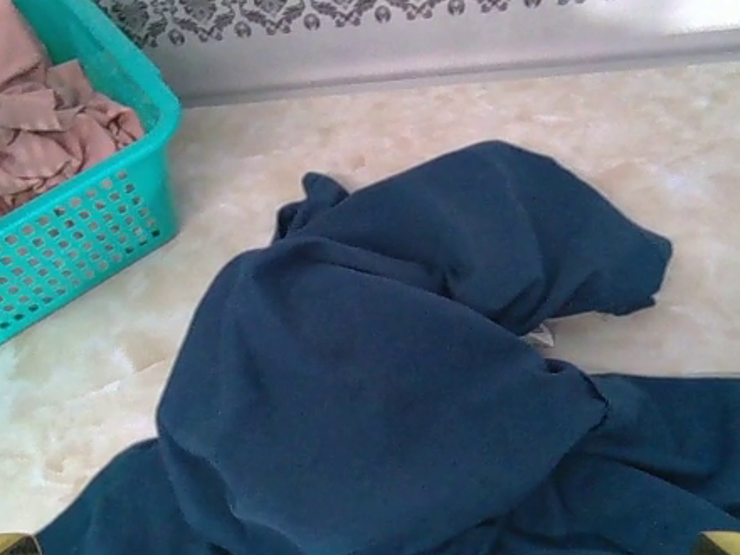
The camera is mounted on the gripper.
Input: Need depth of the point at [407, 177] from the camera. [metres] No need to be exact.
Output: 0.41
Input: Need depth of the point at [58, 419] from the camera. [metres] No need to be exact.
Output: 0.41
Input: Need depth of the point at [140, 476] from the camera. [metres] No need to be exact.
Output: 0.35
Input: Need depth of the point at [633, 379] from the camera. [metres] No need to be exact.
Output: 0.36
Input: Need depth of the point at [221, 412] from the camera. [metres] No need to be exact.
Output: 0.30
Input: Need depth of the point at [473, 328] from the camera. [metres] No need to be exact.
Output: 0.33
